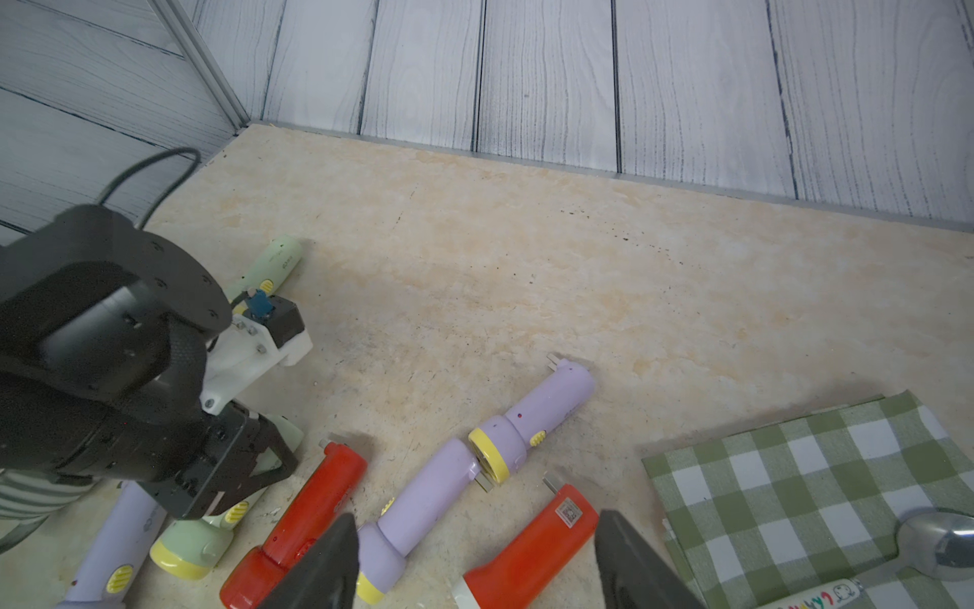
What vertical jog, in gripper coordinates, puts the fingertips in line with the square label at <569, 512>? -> down 142 mm
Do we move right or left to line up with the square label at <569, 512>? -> right
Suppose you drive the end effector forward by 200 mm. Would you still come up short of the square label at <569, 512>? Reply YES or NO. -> NO
